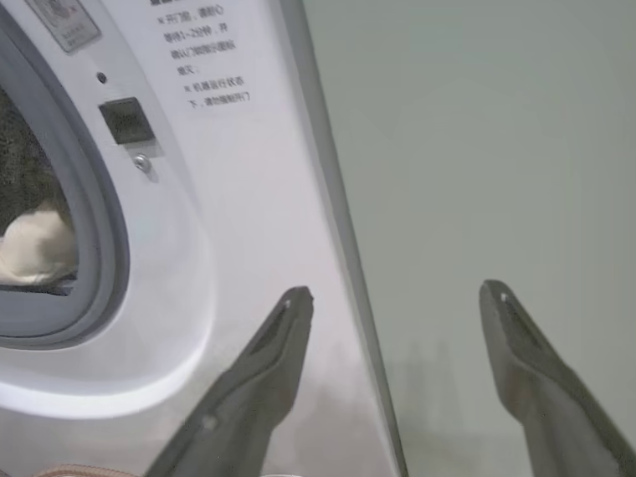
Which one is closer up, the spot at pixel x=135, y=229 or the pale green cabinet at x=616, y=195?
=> the pale green cabinet at x=616, y=195
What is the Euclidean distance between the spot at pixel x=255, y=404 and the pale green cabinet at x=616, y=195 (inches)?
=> 7.1 inches
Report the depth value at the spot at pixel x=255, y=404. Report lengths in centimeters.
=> 7.5 centimeters
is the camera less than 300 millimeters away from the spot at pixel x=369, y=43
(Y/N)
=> Y
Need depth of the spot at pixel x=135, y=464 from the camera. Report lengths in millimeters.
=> 455 millimeters
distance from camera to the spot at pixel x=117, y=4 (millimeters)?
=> 180 millimeters
